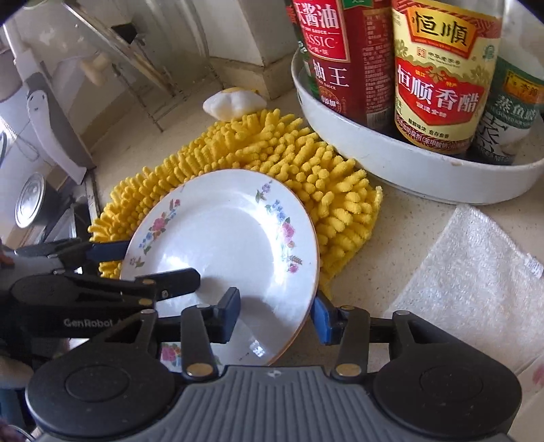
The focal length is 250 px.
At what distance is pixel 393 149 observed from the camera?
0.465 ft

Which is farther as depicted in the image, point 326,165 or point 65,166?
point 65,166

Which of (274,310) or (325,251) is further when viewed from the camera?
(325,251)

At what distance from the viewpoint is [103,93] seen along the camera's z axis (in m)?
0.369

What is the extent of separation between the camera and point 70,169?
31.9 cm

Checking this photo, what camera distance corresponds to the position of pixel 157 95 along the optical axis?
413 mm

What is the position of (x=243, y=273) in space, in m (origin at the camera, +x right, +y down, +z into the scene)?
(-0.019, 0.024, 0.156)

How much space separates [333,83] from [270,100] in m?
0.165

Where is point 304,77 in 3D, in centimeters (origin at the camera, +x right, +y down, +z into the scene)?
(2.9, -14.9, 20.5)

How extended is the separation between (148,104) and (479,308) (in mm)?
571

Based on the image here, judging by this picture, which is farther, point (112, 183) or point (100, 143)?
point (100, 143)

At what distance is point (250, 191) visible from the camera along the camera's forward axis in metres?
0.170

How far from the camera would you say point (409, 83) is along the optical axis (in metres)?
0.107

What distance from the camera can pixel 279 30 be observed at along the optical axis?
230 mm

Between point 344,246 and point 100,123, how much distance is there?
54.1 centimetres

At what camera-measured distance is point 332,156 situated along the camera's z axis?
195 millimetres

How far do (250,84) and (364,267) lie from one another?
0.265 meters

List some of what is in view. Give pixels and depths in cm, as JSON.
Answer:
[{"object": "white cloth", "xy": [476, 265], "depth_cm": 13.7}, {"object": "white round tray", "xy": [391, 160], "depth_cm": 15.2}]
